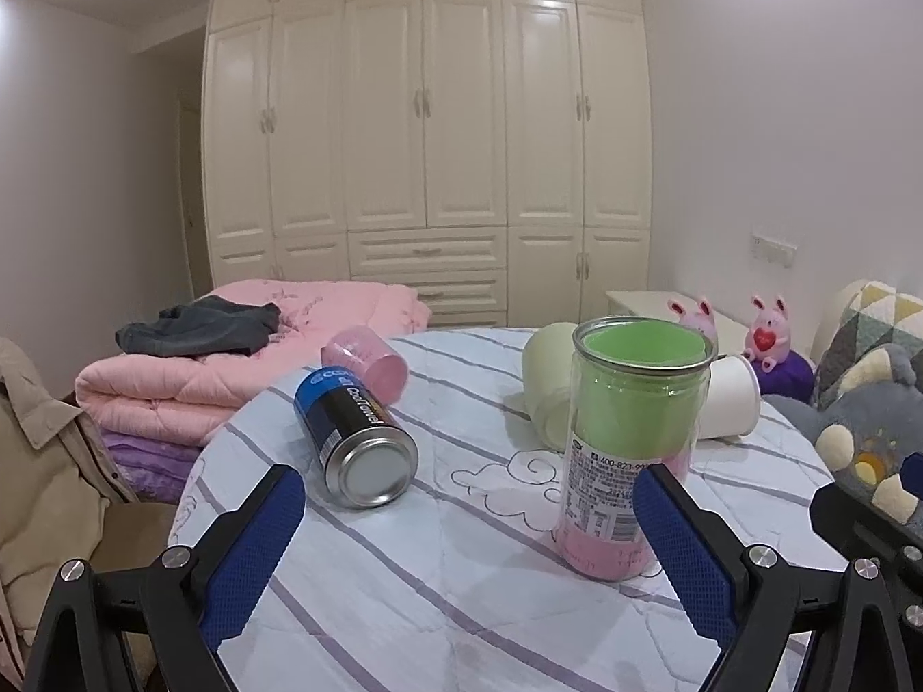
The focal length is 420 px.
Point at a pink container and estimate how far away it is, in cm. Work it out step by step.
Location: (355, 348)
Edges: (332, 338), (405, 384)
Size in pixels = sqrt((405 - 332)^2 + (384 - 338)^2) = 86 px
Physical size ≈ 8.4 cm
Depth = focal length * physical size / size in pixels = 420 * 8.4 / 86 = 41.0 cm
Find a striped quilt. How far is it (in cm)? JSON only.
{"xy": [420, 641], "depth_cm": 16.3}
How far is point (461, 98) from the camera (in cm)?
176.6
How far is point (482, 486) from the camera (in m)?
0.283
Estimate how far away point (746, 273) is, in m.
1.300
